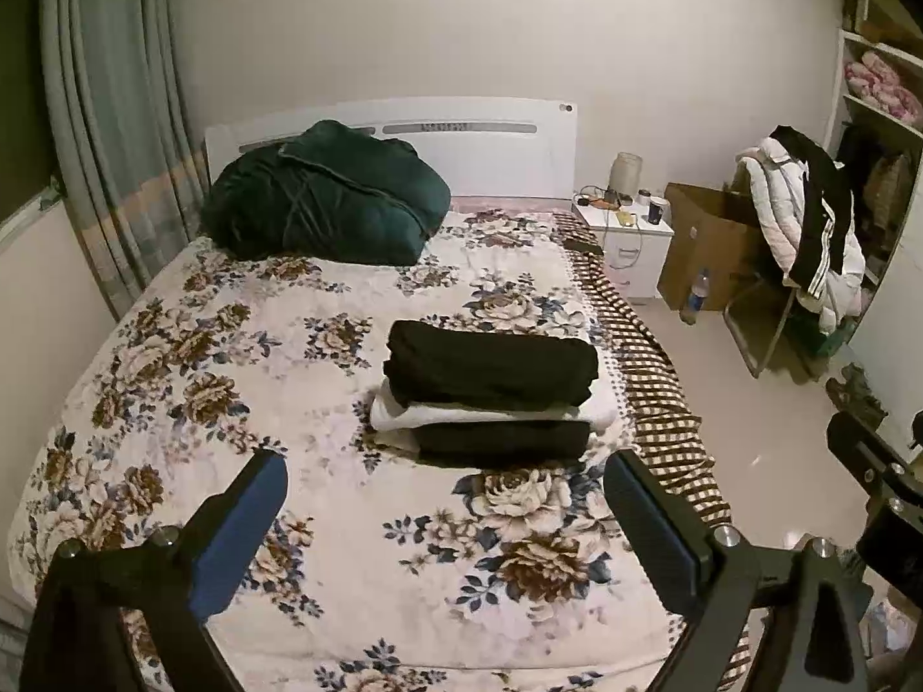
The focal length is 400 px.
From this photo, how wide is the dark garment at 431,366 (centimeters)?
13.0
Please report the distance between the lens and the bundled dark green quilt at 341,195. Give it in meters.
1.196
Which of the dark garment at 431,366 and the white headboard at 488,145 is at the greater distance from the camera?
white headboard
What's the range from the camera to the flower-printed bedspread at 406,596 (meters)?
0.510
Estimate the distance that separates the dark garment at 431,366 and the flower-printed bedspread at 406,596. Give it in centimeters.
37.3
